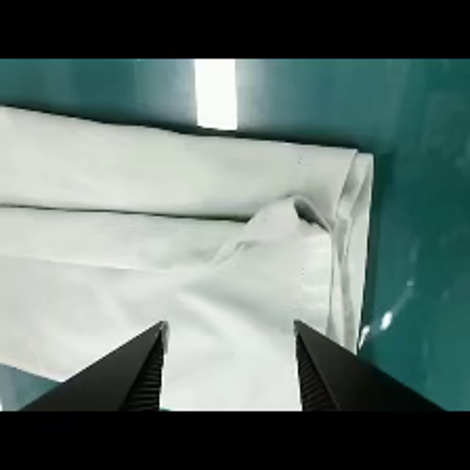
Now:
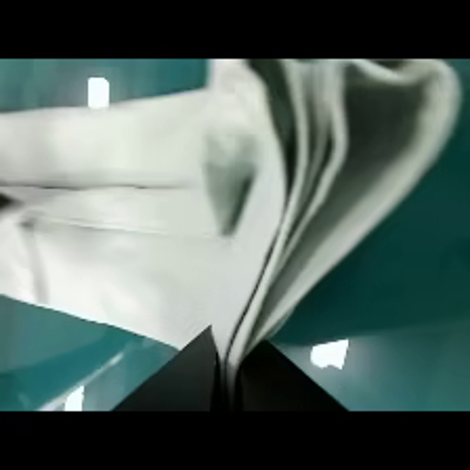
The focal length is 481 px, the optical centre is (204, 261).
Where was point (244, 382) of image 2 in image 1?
on the gripper
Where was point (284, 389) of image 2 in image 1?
on the gripper
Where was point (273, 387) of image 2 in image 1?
on the gripper
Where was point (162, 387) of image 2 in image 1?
on the gripper
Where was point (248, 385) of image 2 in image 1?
on the gripper
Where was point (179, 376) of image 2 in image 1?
on the gripper
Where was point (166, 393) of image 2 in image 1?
on the gripper
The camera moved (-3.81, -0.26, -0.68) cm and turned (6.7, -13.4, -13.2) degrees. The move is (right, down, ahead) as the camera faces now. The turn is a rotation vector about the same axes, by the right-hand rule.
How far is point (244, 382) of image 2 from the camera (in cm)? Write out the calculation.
Match in image 1: it moves with the camera, so can't triangulate
Depth ≈ 12.0 cm
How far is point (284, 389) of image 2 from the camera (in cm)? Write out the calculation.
Match in image 1: it moves with the camera, so can't triangulate
Depth ≈ 11.3 cm
